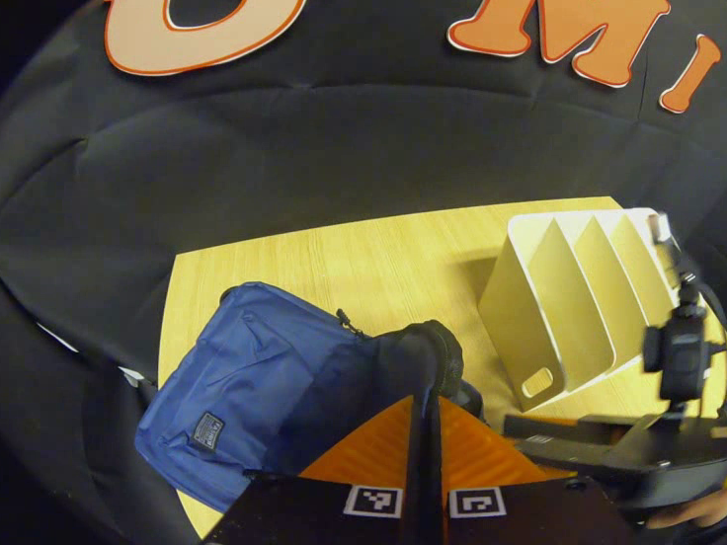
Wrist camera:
What distance separates the empty bookshelf near (568, 308) from the camera?
Answer:
36.3 cm
What distance separates the spot at pixel (428, 468) from the camera?
Answer:
8.1 cm
What distance separates the spot at pixel (291, 326) from the camera?
Answer:
37.9 cm
What distance separates the spot at pixel (534, 172) from the camera?
Answer:
55.5 cm
What distance separates the spot at pixel (254, 415) from the camera?
Answer:
30.8 cm
What distance separates the spot at pixel (397, 462) from the camera?
Answer:
8.6 cm
Could you estimate how far the spot at pixel (634, 367) is from the camera?
Answer:
38.9 cm
I'd like the distance from the camera to the spot at pixel (627, 400).
Answer:
35.3 cm
